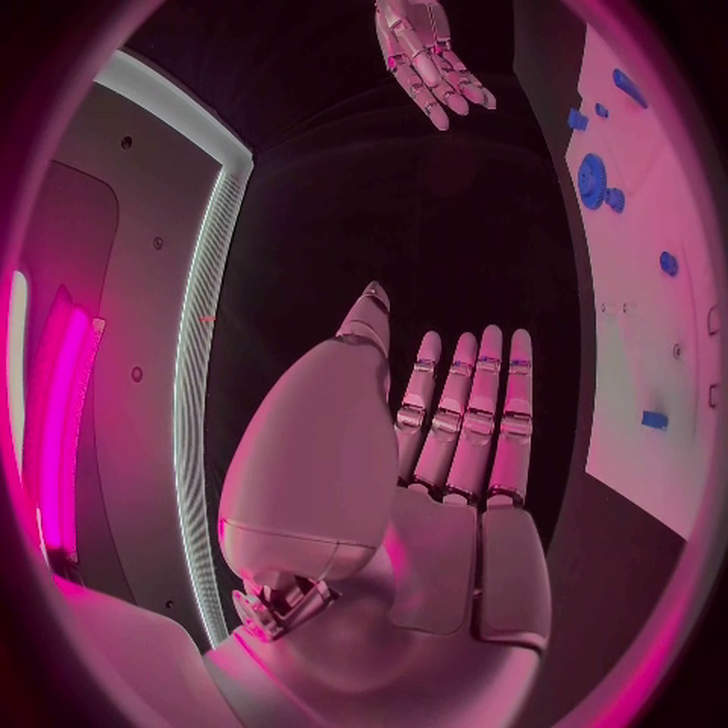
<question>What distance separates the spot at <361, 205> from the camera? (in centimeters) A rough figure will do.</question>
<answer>71 centimeters</answer>
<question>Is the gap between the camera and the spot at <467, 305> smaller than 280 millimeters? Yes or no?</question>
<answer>no</answer>
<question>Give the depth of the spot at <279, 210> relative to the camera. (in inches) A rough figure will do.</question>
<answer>37 inches</answer>
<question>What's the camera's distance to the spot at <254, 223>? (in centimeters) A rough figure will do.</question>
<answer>103 centimeters</answer>
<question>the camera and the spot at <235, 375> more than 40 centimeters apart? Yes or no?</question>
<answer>yes</answer>
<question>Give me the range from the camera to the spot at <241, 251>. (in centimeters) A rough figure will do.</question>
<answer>105 centimeters</answer>
